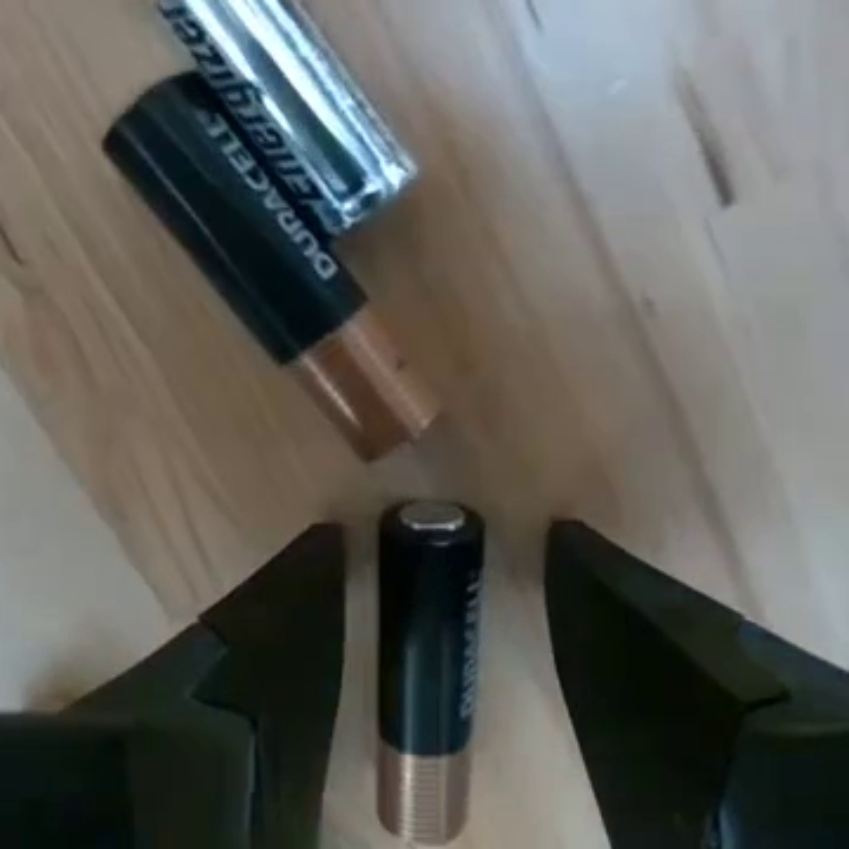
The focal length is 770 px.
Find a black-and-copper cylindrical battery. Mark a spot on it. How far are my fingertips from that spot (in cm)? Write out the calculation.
Where the fingertips would meet: at (444, 562), depth ≈ 10.9 cm
Black-and-copper cylindrical battery: at (428, 661), depth ≈ 9.2 cm
Forward = object depth - fingertip depth = 9.2 - 10.9 = -1.7 cm
Right of the fingertips ≈ -0.4 cm
Down from the fingertips ≈ 0.9 cm
Straight-line distance = √(forward² + right² + down²) = √((-1.7)² + (-0.4)² + 0.9²) = 2.0 cm
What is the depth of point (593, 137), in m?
0.079
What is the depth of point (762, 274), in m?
0.084
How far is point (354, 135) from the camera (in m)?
0.076
